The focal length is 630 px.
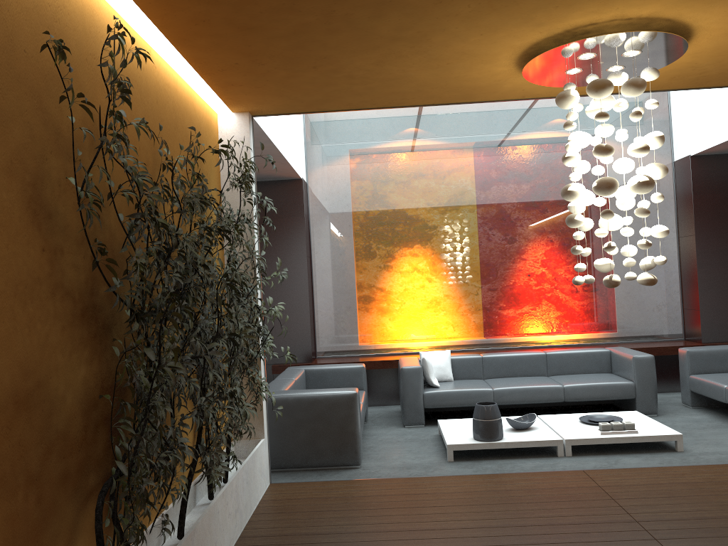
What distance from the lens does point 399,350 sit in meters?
8.61

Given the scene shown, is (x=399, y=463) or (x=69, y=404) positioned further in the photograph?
(x=399, y=463)

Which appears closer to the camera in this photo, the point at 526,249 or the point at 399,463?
the point at 399,463

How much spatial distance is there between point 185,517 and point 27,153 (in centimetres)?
207

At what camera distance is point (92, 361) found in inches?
106

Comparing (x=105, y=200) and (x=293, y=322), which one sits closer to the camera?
(x=105, y=200)

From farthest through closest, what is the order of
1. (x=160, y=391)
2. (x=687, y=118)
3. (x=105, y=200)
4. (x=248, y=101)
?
1. (x=687, y=118)
2. (x=248, y=101)
3. (x=105, y=200)
4. (x=160, y=391)

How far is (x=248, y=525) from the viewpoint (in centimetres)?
421

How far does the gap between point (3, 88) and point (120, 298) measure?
3.08ft

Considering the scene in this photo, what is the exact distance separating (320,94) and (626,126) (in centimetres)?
553

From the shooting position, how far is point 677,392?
7.99 metres

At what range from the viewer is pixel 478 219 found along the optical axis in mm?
8609

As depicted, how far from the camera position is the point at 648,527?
3815 mm

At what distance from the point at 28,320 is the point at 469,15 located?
2642mm

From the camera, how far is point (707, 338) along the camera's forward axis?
800 centimetres

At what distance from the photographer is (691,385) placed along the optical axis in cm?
696

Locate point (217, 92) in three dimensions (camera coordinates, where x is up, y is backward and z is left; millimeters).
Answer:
(1290, -4496, 1047)

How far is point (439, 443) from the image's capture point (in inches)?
241

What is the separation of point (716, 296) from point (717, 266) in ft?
1.25

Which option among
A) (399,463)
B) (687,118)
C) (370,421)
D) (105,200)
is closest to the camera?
(105,200)

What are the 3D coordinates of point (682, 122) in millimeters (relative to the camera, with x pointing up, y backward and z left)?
(1967, -8247, -4162)

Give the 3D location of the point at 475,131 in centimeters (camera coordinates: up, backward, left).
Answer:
(194, -863, -153)

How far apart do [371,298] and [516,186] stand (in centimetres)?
250
